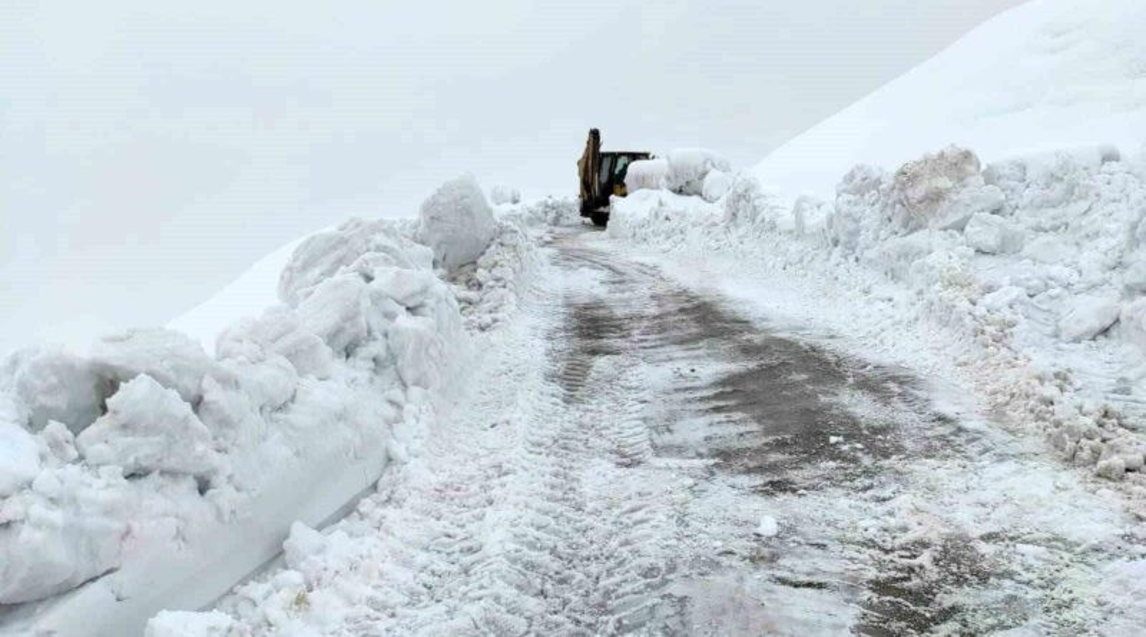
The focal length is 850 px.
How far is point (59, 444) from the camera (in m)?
3.516
